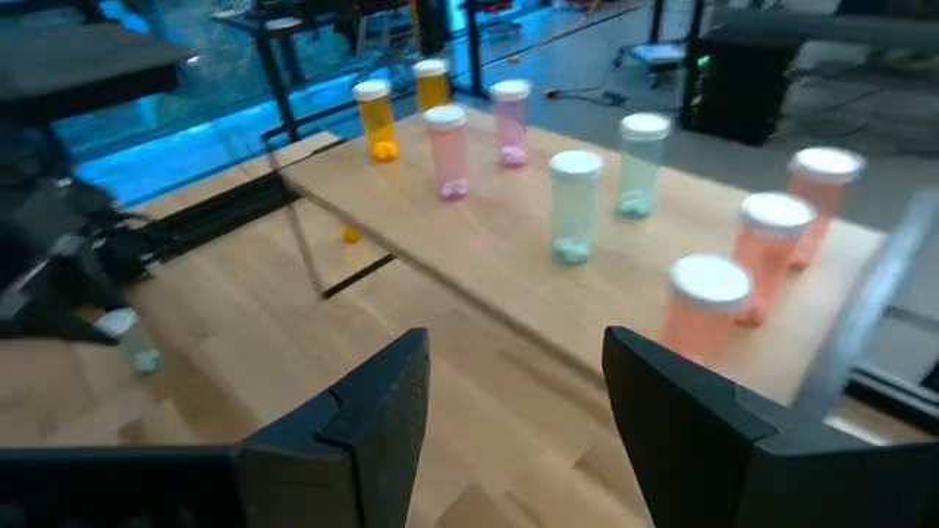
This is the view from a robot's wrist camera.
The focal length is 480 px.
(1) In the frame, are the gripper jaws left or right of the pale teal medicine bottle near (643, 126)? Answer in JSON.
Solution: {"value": "left"}
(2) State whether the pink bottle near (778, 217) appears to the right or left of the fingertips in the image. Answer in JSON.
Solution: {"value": "right"}
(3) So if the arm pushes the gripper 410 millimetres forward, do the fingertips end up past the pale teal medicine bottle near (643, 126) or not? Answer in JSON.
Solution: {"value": true}
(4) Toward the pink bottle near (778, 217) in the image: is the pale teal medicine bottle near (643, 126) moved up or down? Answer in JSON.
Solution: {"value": "down"}
